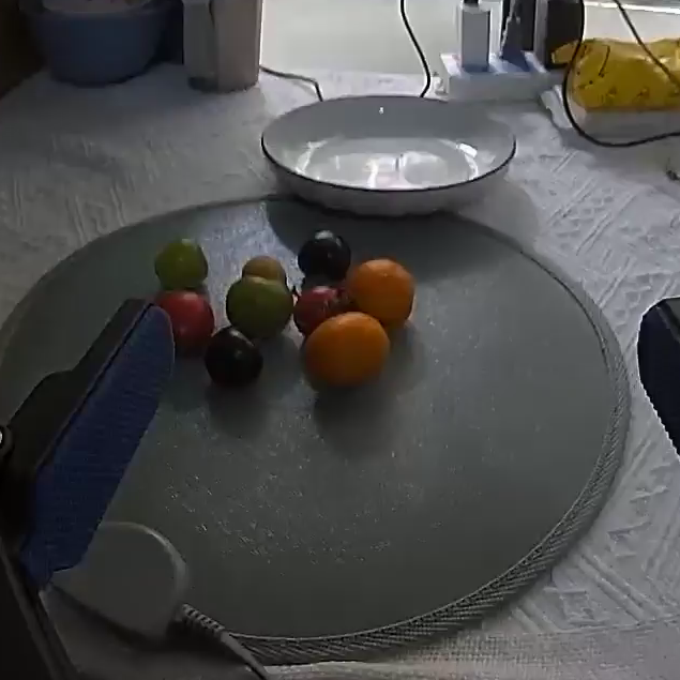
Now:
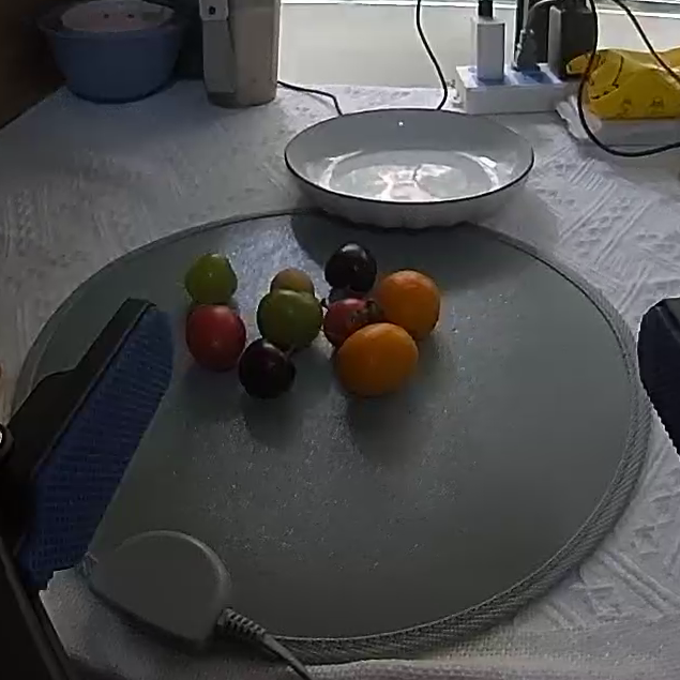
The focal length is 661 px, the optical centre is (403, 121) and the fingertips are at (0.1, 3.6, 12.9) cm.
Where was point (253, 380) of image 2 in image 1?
[219, 368]
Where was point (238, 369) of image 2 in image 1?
[204, 358]
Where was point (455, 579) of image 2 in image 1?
[421, 579]
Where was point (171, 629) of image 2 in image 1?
[127, 624]
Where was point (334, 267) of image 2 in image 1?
[308, 254]
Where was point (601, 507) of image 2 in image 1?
[575, 506]
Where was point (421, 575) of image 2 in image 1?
[386, 574]
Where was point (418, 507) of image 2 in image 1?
[386, 502]
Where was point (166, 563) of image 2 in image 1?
[124, 556]
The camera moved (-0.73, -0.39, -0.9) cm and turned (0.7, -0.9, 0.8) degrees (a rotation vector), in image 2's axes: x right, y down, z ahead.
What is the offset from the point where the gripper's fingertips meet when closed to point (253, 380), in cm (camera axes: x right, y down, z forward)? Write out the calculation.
Match in image 1: (219, 368)
Lens distortion: too large to triangulate
Depth ≈ 27.5 cm
Right of the camera ≈ -6.8 cm
Down from the camera ≈ 11.6 cm
Offset = (right, down, depth) - fingertips = (-6.8, 11.6, 27.5) - (0.1, 3.6, 12.9) = (-6.9, 8.0, 14.6) cm
Between the fingers? no
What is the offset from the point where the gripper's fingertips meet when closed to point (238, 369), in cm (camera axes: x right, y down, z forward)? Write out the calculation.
Match in image 1: (204, 358)
Lens distortion: too large to triangulate
Depth ≈ 28.3 cm
Right of the camera ≈ -7.6 cm
Down from the camera ≈ 11.5 cm
Offset = (right, down, depth) - fingertips = (-7.6, 11.5, 28.3) - (0.1, 3.6, 12.9) = (-7.7, 7.9, 15.4) cm
Between the fingers? no
